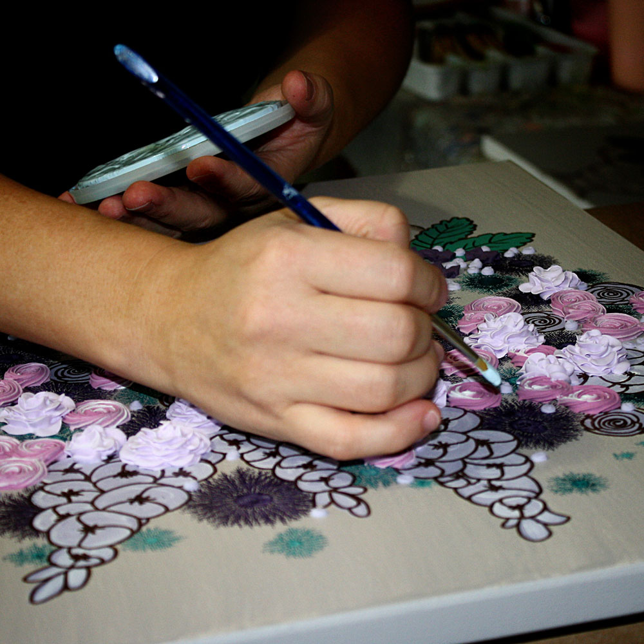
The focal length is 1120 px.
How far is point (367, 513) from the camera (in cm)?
34.7
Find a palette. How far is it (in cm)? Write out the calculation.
Location: (178, 151)
Edges: (71, 195), (290, 106)
Apparent span = √((290 - 71)² + (195 - 106)²) = 236 px
Real span ≈ 9.3 cm
Distance from the camera = focal length × real span / apparent span = 1120 × 9.3 / 236 = 44.1 cm
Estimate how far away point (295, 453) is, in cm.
37.8
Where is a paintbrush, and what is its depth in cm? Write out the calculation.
Location: (262, 173)
Edges: (114, 47), (500, 382)
Apparent span = √((500 - 114)² + (382 - 47)²) = 511 px
Real span ≈ 15.8 cm
Distance from the camera = focal length × real span / apparent span = 1120 × 15.8 / 511 = 34.6 cm
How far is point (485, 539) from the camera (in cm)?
33.4
